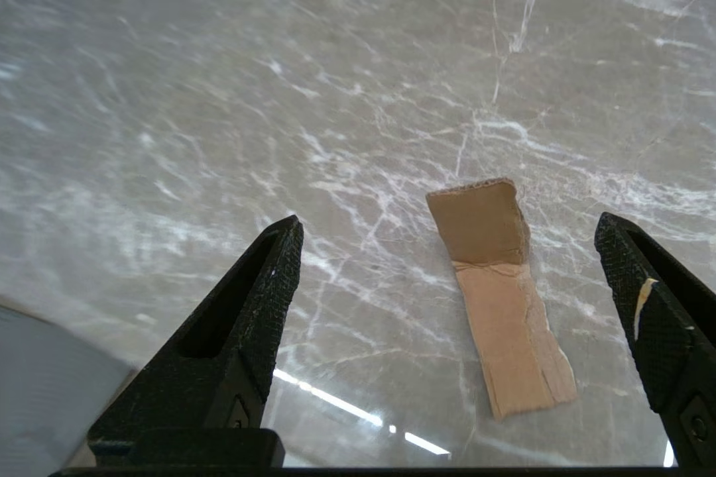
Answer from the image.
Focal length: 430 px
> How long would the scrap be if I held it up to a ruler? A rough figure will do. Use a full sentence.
From one end to the other, the scrap is roughly 114 millimetres.
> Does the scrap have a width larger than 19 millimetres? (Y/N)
Y
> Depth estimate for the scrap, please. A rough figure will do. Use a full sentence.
Measured from the camera, the scrap is 234 millimetres away.
